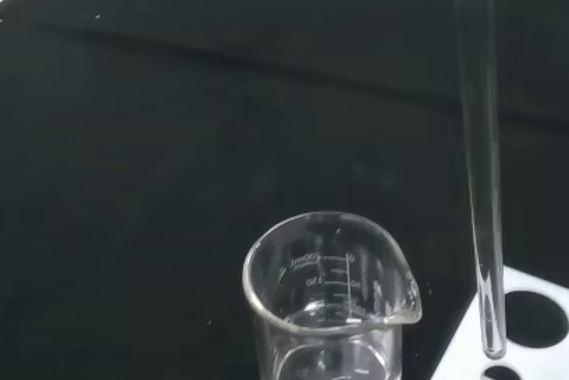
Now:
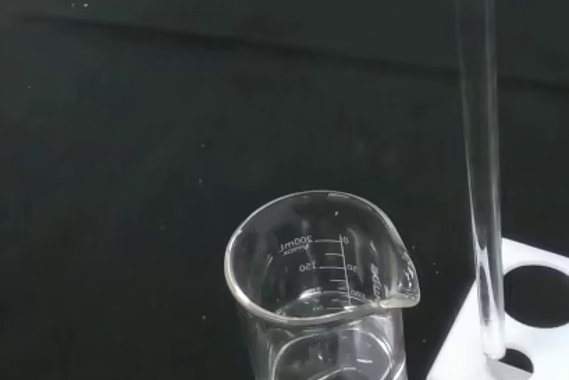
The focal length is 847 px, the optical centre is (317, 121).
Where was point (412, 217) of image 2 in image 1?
[407, 238]
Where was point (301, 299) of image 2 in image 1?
[307, 311]
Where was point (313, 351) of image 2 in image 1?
[316, 359]
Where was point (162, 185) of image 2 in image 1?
[170, 196]
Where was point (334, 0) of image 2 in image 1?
[337, 26]
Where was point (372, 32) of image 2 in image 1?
[373, 59]
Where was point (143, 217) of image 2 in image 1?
[153, 226]
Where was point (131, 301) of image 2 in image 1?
[140, 305]
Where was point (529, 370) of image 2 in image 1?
out of view
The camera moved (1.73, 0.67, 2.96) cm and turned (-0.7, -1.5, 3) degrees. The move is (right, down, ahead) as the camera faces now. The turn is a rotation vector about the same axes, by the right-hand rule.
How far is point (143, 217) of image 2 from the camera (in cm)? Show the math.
In image 1: (153, 226)
Lens distortion: small
With the camera's turn undone = (153, 226) rotated by (0.7, 1.5, -3) degrees = (182, 223)
Disparity in x = 182 - 143 = 39 px
Pixels from centre = 182 - 317 = -135 px
Depth = (focal length × move right - pixels from centre × move ahead) / disparity = (847 × 1.73 - (-135) × 2.96) / 39 = (1465.31 - (-399.6)) / 39 = 1864.91 / 39 = 47.8 cm
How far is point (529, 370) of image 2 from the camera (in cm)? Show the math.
In image 1: out of view, so can't triangulate
Depth by eye ≈ 28.8 cm
